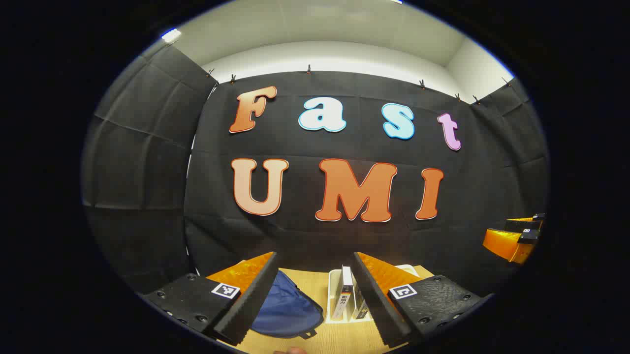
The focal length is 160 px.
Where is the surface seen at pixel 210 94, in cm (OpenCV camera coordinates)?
(-73.2, -68.3, 77.5)

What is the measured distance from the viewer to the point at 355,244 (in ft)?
2.45

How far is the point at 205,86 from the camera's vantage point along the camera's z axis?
2.293ft

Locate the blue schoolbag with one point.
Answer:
[286,309]

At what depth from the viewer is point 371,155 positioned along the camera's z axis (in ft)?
2.43

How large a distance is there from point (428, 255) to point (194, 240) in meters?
1.45

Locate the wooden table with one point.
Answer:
(322,339)

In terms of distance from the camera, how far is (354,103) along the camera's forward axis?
0.76 metres

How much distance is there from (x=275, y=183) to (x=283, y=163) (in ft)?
0.38

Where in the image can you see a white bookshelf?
[334, 280]

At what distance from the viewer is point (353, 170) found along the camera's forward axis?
2.420 ft

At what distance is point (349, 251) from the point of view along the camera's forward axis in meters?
0.75

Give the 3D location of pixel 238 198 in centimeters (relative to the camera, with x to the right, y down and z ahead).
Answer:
(-39.5, 11.4, 75.6)

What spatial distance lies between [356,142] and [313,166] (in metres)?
0.26

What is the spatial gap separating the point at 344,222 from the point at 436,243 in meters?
0.60

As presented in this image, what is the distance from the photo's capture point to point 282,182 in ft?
2.49

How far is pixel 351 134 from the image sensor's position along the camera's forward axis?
0.76m
